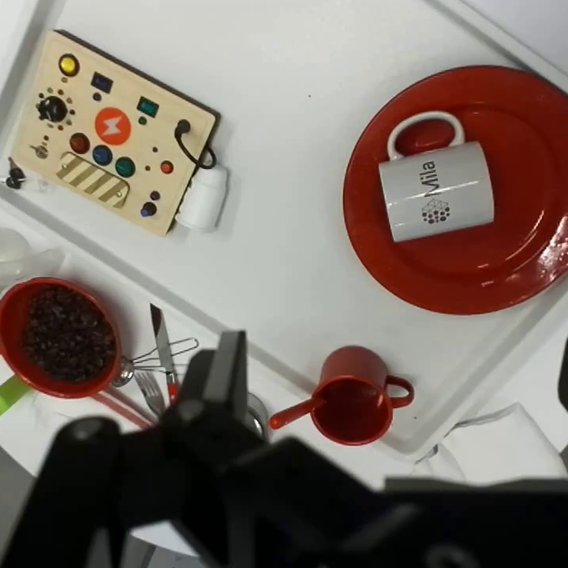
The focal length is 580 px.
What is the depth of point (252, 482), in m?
0.09
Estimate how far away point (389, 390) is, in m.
0.69
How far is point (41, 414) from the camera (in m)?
0.81
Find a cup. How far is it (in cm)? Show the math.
Location: (437, 182)
Opposite edges: (381, 183), (485, 161)
Size in pixels = √((485 - 381)² + (183 - 161)²) = 106 px
Actual size ≈ 9.6 cm
Distance from the camera = focal length × actual size / size in pixels = 580 × 9.6 / 106 = 52.5 cm
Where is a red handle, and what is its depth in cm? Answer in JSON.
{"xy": [293, 412], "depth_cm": 59.9}
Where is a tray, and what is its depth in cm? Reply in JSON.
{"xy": [311, 60], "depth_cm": 59.5}
